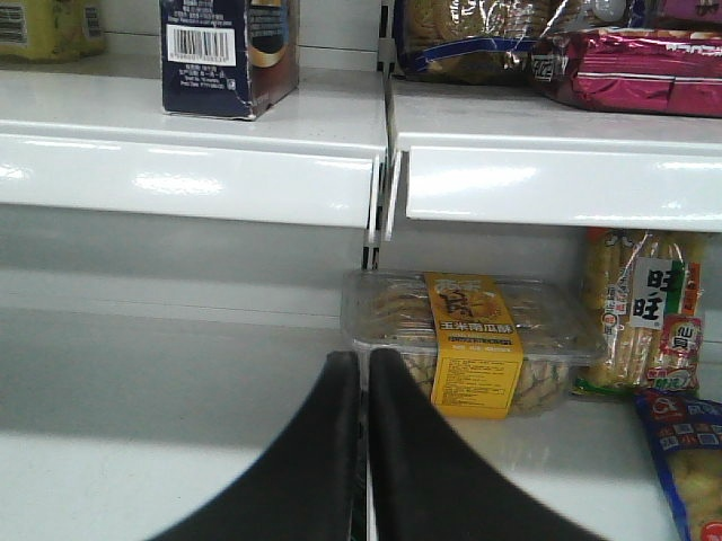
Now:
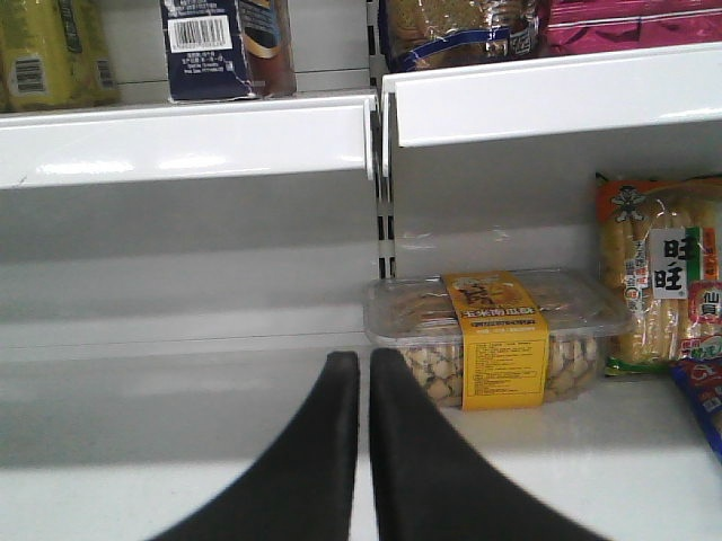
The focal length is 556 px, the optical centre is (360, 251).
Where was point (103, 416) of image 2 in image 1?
[65, 379]
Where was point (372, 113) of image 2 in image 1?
[381, 165]
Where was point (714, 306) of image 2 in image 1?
[686, 340]
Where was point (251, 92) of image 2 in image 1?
[251, 114]
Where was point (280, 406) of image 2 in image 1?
[247, 389]
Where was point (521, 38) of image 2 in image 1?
[544, 63]
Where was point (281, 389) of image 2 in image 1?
[249, 370]
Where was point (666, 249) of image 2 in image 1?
[649, 279]
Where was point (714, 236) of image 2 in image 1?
[699, 272]
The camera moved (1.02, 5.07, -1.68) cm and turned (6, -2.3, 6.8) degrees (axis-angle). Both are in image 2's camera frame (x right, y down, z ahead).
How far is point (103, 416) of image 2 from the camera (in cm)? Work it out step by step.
Same point in image 1: (65, 379)
Lens distortion: small
With the camera's turn undone = (65, 379) rotated by (-6, 2.3, -6.8) degrees = (105, 472)
Disparity in y = 472 - 416 = 56 px
Pixels from centre = 472 - 251 = 221 px
Depth = (focal length * move down - pixels from centre * move ahead) / disparity = (556 * 5.07 - 221 * (-1.68)) / 56 = (2818.92 - (-371.28)) / 56 = 3190.2 / 56 = 57.0 cm
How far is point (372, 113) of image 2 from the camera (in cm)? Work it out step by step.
Same point in image 1: (381, 165)
Lens distortion: small
With the camera's turn undone = (381, 165) rotated by (-6, 2.3, -6.8) degrees = (396, 220)
Disparity in y = 220 - 113 = 107 px
Pixels from centre = 220 - 251 = -31 px
Depth = (focal length * move down - pixels from centre * move ahead) / disparity = (556 * 5.07 - (-31) * (-1.68)) / 107 = (2818.92 - 52.08) / 107 = 2766.84 / 107 = 25.9 cm
